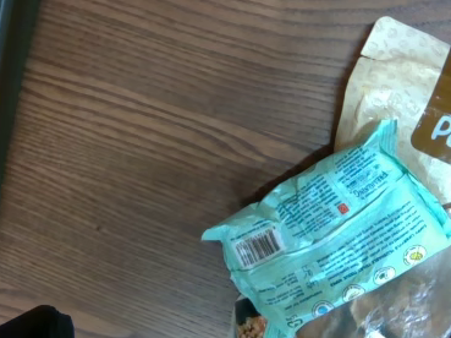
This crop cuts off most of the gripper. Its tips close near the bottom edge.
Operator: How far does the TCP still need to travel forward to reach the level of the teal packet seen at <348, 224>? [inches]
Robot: 4.5 inches ahead.
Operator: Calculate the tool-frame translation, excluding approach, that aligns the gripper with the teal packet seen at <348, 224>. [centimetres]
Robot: Move 5.0 centimetres to the right and 3.9 centimetres down.
